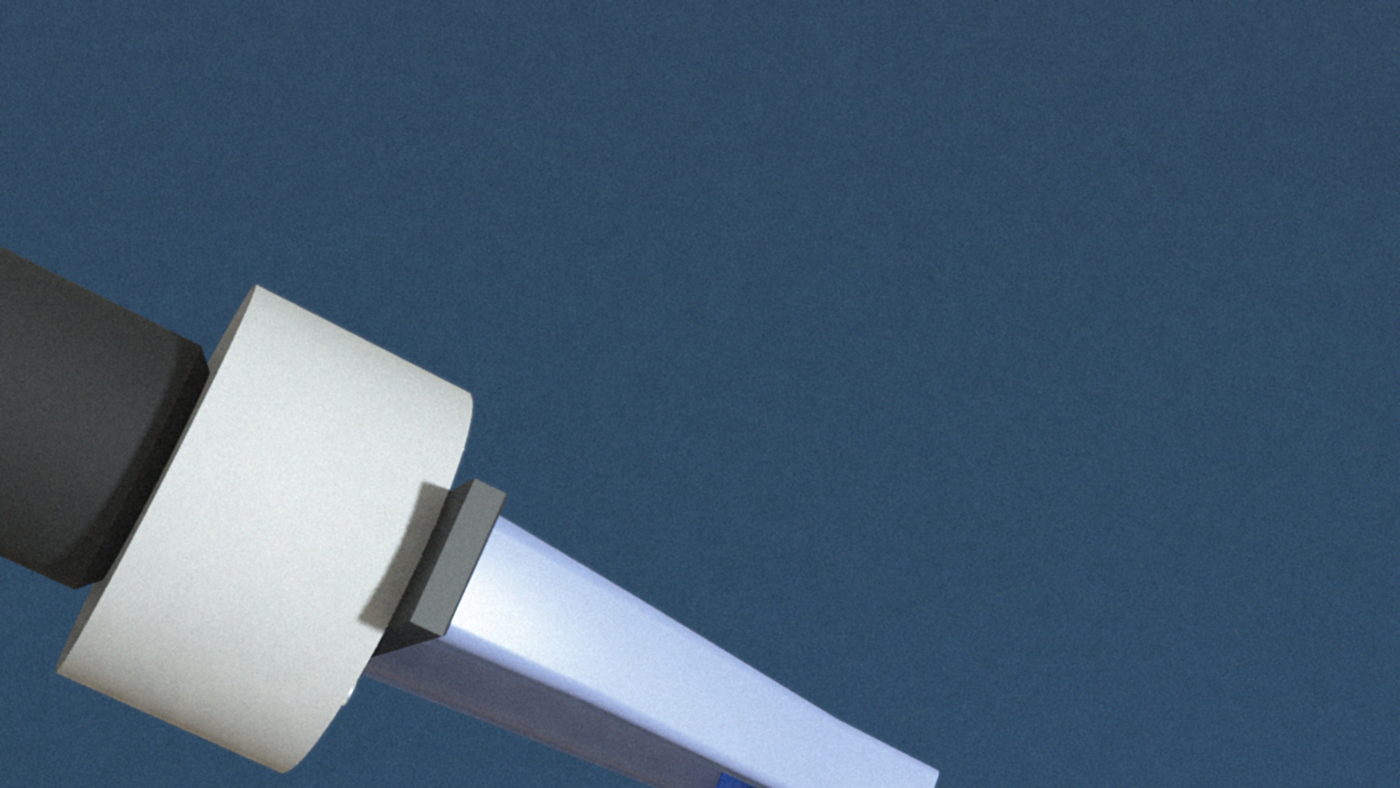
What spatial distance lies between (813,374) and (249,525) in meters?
2.397

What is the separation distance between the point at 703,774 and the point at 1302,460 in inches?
88.85

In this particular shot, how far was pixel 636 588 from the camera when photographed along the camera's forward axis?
2.233 metres

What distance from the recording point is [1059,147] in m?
3.405

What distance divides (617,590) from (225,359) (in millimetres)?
67

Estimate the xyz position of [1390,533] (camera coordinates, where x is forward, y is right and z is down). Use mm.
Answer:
(2354, 790, 160)

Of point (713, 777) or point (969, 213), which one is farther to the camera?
point (969, 213)

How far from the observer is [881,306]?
2862 millimetres

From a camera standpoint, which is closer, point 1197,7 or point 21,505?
point 21,505

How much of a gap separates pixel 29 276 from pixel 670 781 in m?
0.139

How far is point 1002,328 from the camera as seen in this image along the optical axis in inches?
110.49

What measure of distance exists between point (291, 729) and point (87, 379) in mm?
59

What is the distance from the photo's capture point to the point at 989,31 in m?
3.936

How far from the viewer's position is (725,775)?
1.193ft

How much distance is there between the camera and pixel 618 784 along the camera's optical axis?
1940 mm

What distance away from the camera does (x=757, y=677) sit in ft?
1.049

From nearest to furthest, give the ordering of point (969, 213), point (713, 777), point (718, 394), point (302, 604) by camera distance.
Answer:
point (302, 604) < point (713, 777) < point (718, 394) < point (969, 213)

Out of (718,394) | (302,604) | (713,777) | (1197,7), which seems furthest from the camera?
(1197,7)

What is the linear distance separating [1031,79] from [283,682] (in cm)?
351.5

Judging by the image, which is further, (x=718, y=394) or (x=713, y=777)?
(x=718, y=394)

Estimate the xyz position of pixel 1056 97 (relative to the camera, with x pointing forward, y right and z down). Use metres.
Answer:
(3.617, 0.627, -0.521)

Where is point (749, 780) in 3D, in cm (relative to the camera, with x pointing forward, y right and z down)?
(32.1, 0.8, 6.0)

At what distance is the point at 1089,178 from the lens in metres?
3.287
